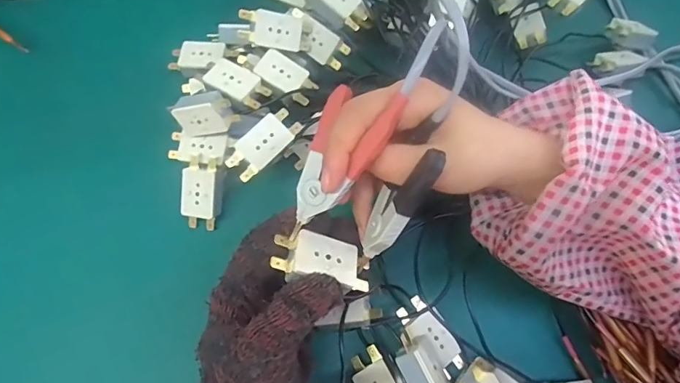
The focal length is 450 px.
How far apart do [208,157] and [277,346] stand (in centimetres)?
17.1

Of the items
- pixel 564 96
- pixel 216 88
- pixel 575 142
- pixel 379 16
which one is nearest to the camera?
pixel 575 142

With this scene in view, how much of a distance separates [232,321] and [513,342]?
0.753ft

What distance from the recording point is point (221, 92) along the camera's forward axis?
13.59 inches

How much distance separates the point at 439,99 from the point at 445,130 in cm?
2.0

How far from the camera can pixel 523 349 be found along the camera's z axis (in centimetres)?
36.3

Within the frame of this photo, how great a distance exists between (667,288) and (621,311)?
0.131 ft

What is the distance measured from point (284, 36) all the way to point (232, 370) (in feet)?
0.812

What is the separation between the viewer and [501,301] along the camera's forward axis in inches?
14.61

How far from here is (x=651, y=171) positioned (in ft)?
0.875

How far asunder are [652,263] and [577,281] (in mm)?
43

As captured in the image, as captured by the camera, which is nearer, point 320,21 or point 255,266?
point 255,266

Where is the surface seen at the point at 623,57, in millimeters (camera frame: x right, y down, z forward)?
(256, -121, 404)

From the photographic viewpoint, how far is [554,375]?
0.352 metres

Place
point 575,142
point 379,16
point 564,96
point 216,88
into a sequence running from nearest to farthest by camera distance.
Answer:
point 575,142 < point 564,96 < point 216,88 < point 379,16

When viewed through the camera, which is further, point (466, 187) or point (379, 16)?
point (379, 16)

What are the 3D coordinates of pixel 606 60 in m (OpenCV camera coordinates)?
(0.240, -0.118, 0.402)

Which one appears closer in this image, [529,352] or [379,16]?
[529,352]

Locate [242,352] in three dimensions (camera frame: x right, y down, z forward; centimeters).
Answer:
(-5.3, 8.7, 25.1)

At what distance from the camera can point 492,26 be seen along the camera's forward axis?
415 millimetres

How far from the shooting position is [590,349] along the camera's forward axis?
0.339 meters

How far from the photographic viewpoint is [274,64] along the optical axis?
1.177 feet

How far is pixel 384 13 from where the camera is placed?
1.352 ft
